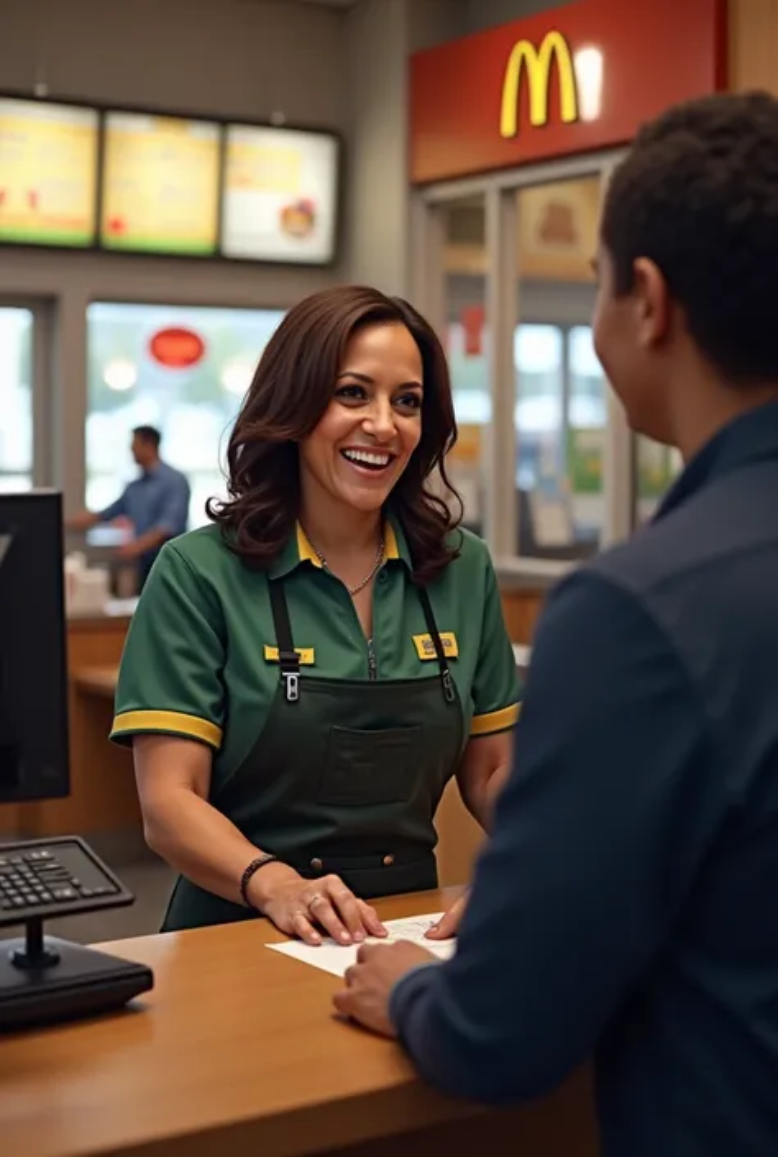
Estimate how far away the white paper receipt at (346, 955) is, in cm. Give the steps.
Opposite edges: (266, 947), (443, 916)
Actual span ≈ 20.4 cm
Span in pixels = √((443 - 266)² + (947 - 916)²) = 180 px
Focal length ≈ 1700 px
Distance from the camera = focal length × actual span / span in pixels = 1700 × 20.4 / 180 = 192.7 cm
